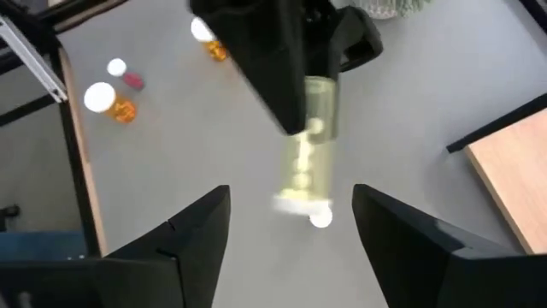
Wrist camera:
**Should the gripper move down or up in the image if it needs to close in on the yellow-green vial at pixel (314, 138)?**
Up.

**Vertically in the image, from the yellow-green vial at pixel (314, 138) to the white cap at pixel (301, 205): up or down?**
Down.

